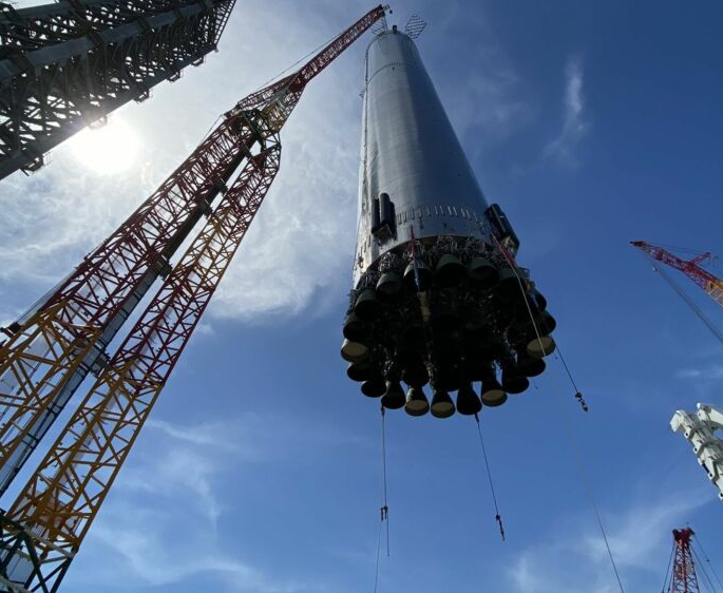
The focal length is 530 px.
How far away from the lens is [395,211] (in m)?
23.3

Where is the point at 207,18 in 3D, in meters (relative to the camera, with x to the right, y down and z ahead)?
(-12.22, -22.09, 42.84)

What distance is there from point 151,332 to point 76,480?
8675 mm

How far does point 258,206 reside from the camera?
4026 centimetres

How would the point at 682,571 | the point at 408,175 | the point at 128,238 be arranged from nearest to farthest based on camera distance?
the point at 408,175
the point at 128,238
the point at 682,571

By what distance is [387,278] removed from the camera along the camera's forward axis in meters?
21.1

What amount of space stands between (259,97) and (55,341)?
2845 centimetres

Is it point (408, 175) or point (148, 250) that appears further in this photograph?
point (148, 250)

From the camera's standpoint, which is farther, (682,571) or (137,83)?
(682,571)

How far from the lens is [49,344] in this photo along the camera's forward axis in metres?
25.9

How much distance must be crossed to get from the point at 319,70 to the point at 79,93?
31.5m

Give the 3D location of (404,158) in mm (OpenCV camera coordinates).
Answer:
(2110, -6650, 25727)

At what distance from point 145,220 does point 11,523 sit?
1725 centimetres

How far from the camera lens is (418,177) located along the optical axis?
24275mm

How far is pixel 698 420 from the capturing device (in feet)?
84.8

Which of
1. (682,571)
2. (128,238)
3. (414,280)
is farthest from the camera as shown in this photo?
(682,571)

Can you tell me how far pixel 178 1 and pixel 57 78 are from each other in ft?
56.5

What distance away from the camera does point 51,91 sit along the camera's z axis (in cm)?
2466

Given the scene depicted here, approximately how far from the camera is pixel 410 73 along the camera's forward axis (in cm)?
3452

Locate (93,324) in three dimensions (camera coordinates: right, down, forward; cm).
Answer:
(-1375, 145, 2759)

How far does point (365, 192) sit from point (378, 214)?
16.0 ft

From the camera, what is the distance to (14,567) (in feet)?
71.5

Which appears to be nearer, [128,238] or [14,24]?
[14,24]
